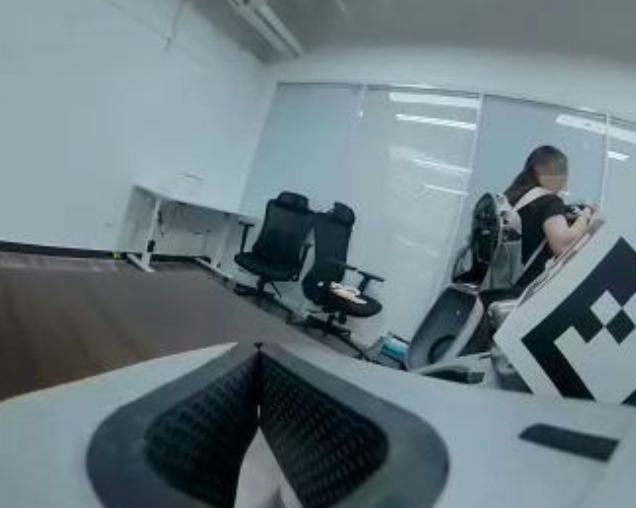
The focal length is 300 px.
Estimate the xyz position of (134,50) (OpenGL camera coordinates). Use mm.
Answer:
(-1443, 1640, -1735)

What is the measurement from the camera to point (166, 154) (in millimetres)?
2389

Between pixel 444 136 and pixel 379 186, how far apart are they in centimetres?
69.9

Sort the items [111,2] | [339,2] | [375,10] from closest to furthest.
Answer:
[111,2] → [339,2] → [375,10]

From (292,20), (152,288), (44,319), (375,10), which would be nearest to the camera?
(44,319)

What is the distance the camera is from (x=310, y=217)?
261.6 cm

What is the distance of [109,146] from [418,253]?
2690 mm

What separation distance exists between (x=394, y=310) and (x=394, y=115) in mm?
1710

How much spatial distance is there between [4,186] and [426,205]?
10.627 ft

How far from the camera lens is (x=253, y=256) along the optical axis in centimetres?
255.6

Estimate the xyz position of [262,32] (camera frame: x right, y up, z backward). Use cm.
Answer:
(-48.3, 225.9, -247.4)

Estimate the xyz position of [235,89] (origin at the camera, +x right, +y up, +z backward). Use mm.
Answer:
(-853, 1781, -2798)

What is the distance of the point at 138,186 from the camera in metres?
2.216

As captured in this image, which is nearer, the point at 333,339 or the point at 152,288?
the point at 152,288

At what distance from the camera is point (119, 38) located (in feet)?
5.196

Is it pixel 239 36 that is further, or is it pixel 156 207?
pixel 239 36

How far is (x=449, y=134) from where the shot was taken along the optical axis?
7.708 ft

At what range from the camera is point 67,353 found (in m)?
0.212

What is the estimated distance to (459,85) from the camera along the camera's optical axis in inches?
89.77

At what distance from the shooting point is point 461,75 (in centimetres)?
226.7

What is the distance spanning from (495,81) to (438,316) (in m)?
2.057

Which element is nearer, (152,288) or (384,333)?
(152,288)

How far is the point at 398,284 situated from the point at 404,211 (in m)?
0.608
